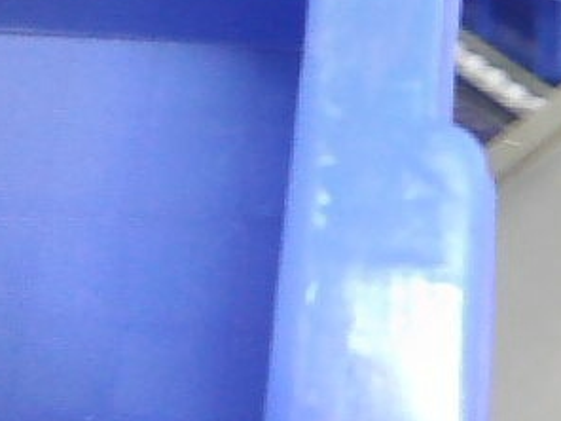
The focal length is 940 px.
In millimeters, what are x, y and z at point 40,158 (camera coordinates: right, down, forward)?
(-73, -16, 291)

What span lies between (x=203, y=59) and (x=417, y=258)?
0.210 m

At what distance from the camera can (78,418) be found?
0.888ft

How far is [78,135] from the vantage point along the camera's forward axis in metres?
0.292

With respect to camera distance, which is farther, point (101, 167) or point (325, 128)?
point (101, 167)

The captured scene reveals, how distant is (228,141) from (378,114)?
0.622ft

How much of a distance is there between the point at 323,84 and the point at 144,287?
0.181 metres

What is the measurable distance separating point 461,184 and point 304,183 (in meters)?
0.018

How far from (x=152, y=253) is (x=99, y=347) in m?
0.032

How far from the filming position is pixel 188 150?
29.3cm

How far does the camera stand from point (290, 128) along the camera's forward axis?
0.311 metres

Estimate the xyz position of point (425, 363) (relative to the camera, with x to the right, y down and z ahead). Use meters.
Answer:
(0.015, 0.016, 0.098)

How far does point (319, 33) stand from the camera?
10.9cm

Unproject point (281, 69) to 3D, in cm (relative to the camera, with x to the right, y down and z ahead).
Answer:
(0.0, -4.7, 31.4)

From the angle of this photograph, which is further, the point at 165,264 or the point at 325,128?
the point at 165,264

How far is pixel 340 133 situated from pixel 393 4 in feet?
0.052

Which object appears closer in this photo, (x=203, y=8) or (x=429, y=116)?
(x=429, y=116)

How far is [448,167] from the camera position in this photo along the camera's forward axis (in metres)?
0.108

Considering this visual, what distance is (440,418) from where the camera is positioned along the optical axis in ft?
0.308

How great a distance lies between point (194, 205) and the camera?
290mm

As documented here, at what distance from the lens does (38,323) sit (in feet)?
0.900
